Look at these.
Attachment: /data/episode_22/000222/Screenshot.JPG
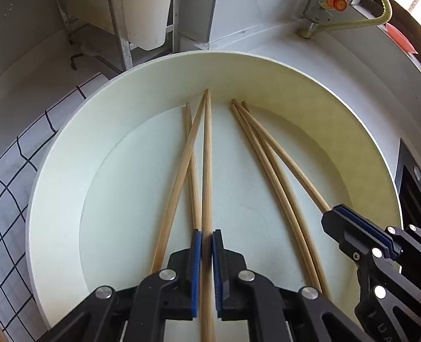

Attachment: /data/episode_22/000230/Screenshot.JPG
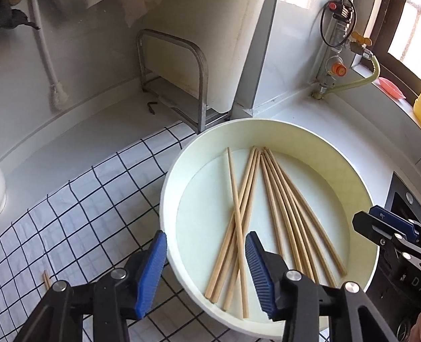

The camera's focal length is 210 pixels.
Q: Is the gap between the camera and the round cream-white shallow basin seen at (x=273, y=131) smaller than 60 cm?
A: Yes.
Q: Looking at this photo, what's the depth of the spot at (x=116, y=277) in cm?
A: 6.8 cm.
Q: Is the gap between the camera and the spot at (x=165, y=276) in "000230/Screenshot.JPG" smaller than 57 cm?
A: Yes.
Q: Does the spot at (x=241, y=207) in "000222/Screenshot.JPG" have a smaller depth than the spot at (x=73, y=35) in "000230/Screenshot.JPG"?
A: Yes.
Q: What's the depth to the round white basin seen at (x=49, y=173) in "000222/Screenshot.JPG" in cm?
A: 10.1 cm.
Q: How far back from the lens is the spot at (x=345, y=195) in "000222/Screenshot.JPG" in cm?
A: 18.5 cm.
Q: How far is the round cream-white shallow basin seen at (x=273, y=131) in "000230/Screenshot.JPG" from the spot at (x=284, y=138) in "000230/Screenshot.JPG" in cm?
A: 2.4 cm.
